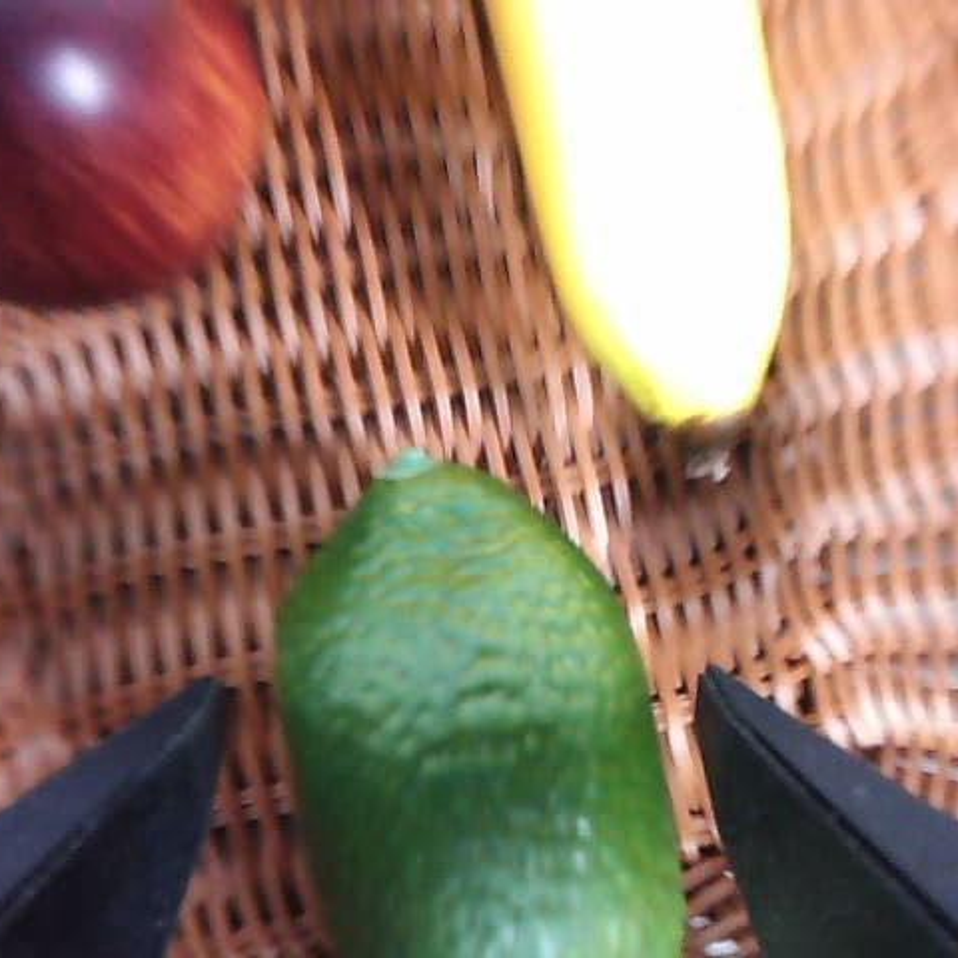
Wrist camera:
Along the viewing direction, how far away is the avocado at <470, 741>? In centimetres, please. Just the number. -> 10.3
Going by the picture from the wrist, should the gripper shift up or shift down to point at the banana at <649, 180>? -> up
Quick check: fingertips to the dark red round fruit at <32, 140>, along the approach axis, how far? In centimetres, please. Just the number. -> 1.1
gripper pushed 6 centimetres where it points... still short of the banana at <649, 180>? -> Nope
